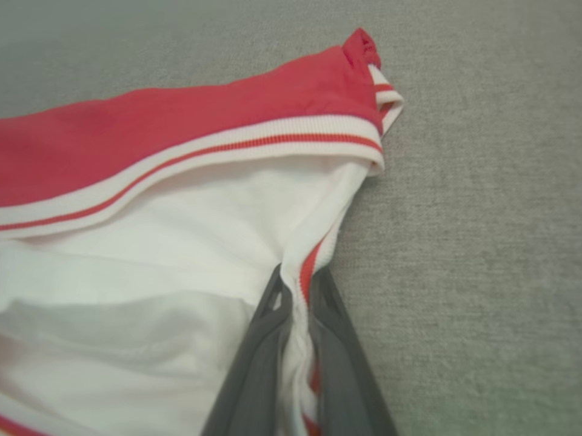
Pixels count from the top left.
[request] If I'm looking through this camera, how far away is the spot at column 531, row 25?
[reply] approx. 156 mm
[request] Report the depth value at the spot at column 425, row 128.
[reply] approx. 119 mm
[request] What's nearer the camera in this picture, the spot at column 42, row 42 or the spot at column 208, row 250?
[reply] the spot at column 208, row 250
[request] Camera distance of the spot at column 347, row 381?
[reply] approx. 58 mm
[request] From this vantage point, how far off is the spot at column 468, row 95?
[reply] approx. 127 mm
